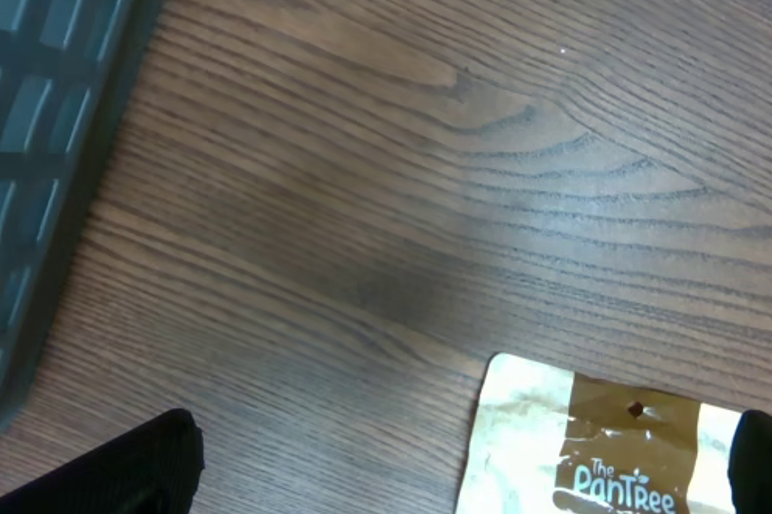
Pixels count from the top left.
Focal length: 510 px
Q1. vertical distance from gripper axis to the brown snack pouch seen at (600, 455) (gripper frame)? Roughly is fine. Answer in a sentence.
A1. The gripper's vertical error to the brown snack pouch seen at (600, 455), expressed in its own frame, is 136 mm down.

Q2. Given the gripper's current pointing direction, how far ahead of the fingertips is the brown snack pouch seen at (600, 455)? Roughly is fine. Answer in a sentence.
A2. The brown snack pouch seen at (600, 455) lies ahead of the gripper tips, along the gripper axis, by 122 mm.

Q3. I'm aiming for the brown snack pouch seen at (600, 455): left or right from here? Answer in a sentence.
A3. Measured against the claw, the brown snack pouch seen at (600, 455) lies right.

